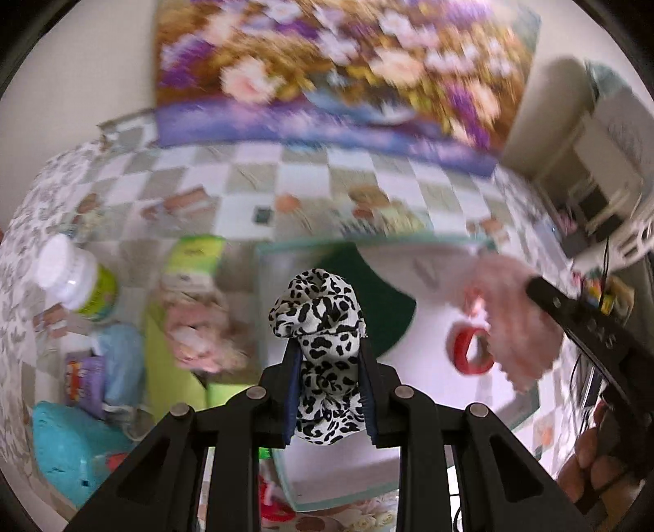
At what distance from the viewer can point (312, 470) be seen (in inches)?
6.74

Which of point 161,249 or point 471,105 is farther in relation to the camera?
point 471,105

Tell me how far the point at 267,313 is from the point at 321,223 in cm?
11.8

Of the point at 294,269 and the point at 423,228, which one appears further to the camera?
the point at 423,228

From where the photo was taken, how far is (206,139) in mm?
305

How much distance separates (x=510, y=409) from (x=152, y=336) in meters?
0.397

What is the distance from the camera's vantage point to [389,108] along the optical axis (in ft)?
0.963

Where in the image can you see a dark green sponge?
(384, 298)

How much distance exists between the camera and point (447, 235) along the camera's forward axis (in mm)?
298

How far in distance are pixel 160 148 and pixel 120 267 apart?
0.723 feet

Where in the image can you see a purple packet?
(80, 376)

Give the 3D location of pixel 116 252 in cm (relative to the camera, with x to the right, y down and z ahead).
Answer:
(-25.2, -3.5, 22.3)

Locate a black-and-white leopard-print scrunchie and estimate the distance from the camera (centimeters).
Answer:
(316,310), 11.8 centimeters

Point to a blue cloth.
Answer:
(66, 446)

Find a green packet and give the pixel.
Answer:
(196, 254)

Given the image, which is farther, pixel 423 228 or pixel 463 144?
pixel 463 144

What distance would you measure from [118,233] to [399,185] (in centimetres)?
38.4

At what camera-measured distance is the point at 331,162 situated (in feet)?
1.058

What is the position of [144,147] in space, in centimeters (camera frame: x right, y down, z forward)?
(-30.9, -22.7, 30.0)

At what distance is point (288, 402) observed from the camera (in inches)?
3.13

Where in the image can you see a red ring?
[469, 351]

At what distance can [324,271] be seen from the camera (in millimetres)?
136

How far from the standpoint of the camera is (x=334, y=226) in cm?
27.6
